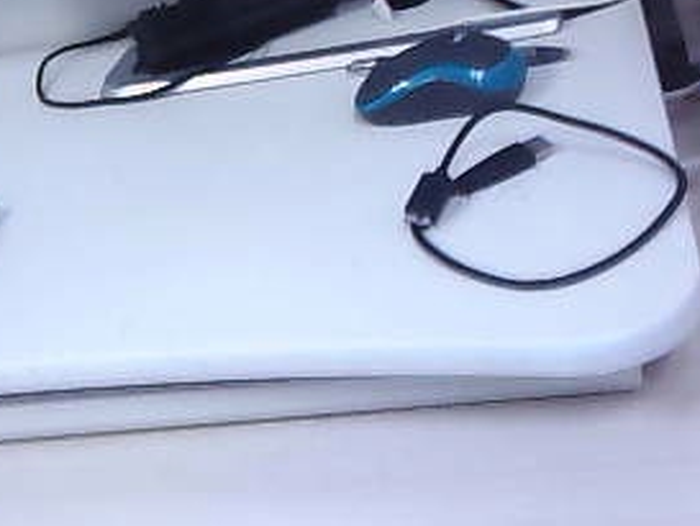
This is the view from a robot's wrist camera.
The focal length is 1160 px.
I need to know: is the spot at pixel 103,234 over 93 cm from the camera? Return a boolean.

False

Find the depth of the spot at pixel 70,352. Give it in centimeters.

About 54.3 cm from the camera.

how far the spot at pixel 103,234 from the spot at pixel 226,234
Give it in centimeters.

It comes to 7.9 cm.

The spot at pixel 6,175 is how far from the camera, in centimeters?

It's about 73.9 cm away.

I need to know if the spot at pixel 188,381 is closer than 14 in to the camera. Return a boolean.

False

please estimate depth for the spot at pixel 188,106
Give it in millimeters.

Looks like 772 mm.

